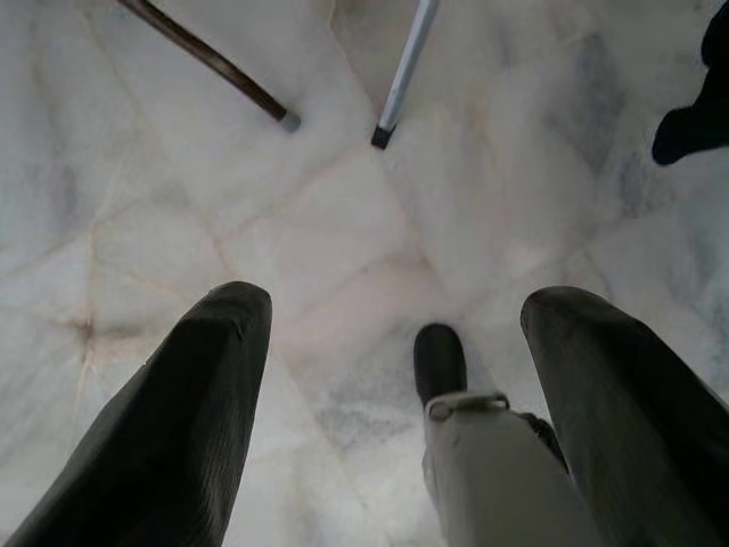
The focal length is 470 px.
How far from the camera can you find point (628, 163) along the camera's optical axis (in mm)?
645

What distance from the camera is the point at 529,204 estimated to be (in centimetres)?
64.6

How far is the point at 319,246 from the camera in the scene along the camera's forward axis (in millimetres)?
645

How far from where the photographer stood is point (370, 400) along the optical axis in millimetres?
643

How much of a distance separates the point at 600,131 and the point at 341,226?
0.391m

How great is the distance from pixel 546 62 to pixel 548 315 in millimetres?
669

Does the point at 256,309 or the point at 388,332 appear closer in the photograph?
the point at 256,309

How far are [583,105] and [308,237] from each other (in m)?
0.432

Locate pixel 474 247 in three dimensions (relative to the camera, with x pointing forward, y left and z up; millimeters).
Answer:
(646, -151, 36)

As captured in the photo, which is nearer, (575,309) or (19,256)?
(575,309)

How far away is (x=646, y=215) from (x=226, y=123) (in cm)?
60.7

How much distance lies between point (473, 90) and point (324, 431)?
52.3cm

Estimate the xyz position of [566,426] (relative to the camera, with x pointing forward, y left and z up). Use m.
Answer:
(0.082, -0.036, -0.028)

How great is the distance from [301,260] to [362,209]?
11.2 cm

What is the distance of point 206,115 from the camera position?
644mm

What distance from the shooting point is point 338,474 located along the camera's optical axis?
2.107 ft

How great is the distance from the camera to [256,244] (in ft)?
2.121

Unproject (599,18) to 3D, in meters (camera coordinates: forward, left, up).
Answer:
(0.644, -0.329, 0.360)

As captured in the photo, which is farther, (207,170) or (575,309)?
(207,170)

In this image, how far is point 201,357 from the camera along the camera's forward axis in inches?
2.59

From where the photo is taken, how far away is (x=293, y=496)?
643 mm
